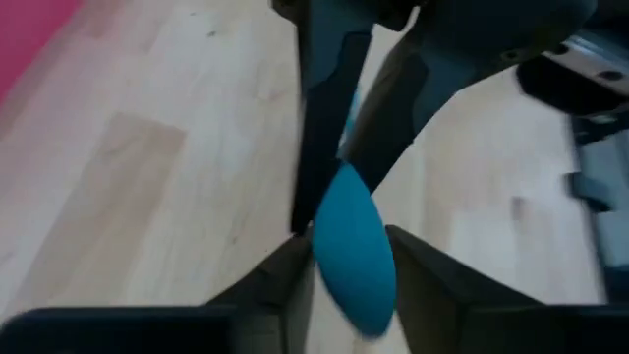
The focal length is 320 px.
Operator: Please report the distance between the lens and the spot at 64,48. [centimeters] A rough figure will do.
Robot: Roughly 21 cm.
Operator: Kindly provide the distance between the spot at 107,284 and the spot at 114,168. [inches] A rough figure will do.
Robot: I'd say 3 in.
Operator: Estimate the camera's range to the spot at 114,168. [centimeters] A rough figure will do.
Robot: 20 cm from the camera.
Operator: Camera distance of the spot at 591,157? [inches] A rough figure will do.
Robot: Looks like 13 in.
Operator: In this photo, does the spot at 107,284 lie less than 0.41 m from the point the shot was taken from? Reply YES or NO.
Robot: YES
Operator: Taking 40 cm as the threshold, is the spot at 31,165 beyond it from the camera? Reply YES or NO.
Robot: NO
